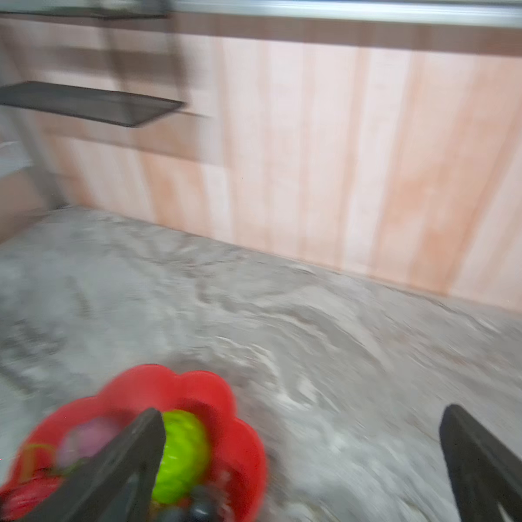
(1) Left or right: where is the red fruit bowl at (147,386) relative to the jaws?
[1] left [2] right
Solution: [1]
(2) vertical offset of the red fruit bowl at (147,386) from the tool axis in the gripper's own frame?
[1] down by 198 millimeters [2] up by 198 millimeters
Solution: [1]
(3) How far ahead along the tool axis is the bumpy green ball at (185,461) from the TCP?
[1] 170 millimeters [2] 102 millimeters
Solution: [2]
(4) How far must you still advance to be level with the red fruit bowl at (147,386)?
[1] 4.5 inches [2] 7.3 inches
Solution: [2]
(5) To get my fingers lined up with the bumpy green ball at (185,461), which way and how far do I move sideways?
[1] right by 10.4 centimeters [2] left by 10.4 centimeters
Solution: [2]
